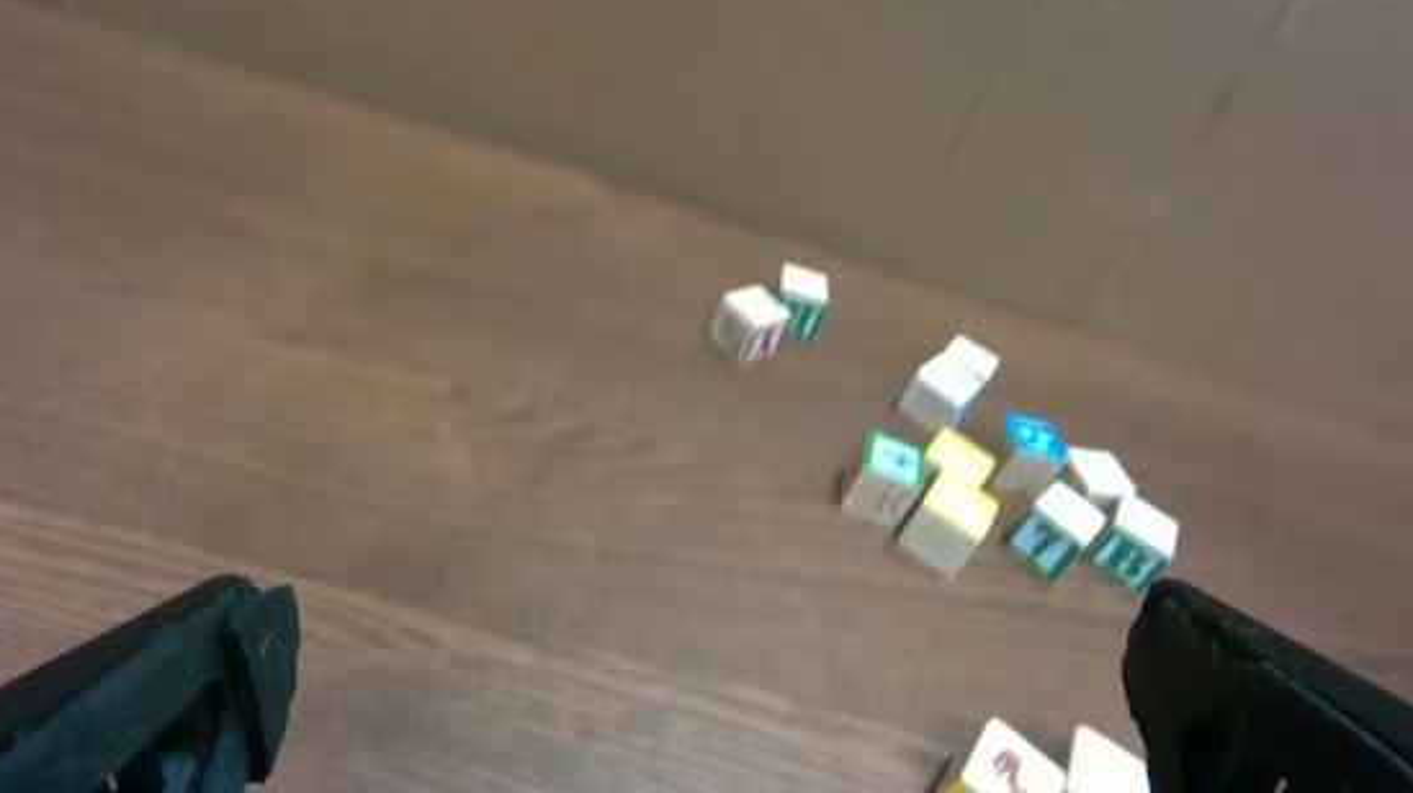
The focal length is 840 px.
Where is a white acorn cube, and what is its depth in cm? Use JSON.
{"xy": [755, 317], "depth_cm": 46.7}
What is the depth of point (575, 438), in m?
0.39
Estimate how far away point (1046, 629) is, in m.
0.38
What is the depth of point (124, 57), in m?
0.55
